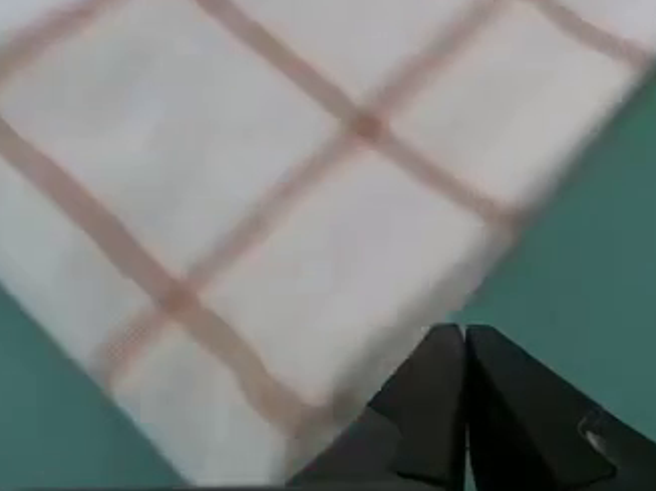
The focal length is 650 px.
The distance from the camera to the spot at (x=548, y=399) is 0.074 metres.
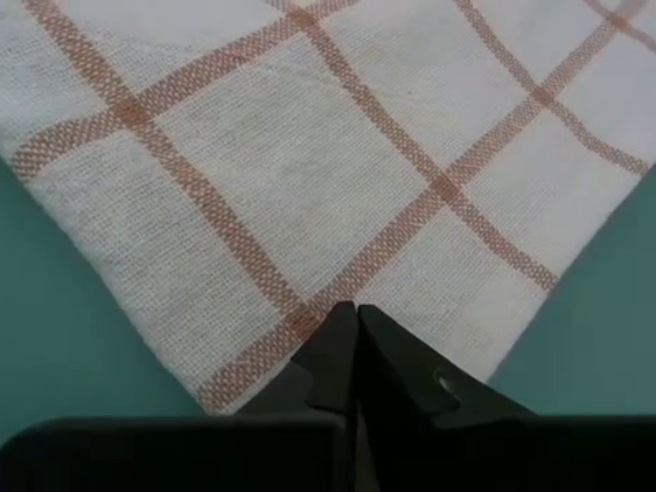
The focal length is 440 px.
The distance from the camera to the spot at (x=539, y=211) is 0.144 metres.
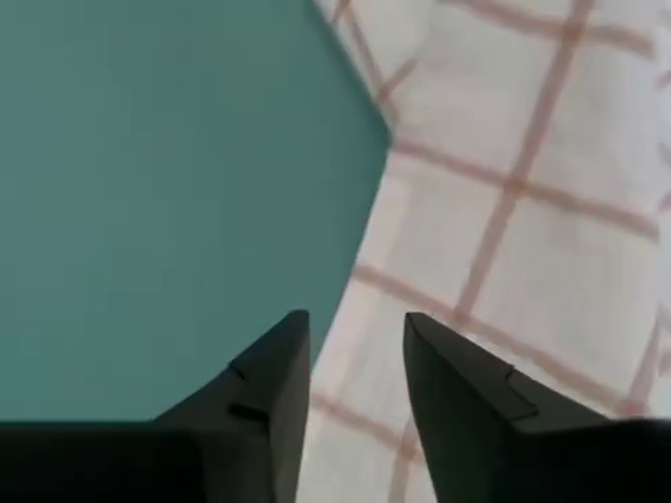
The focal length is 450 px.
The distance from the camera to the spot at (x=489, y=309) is 0.218 metres.
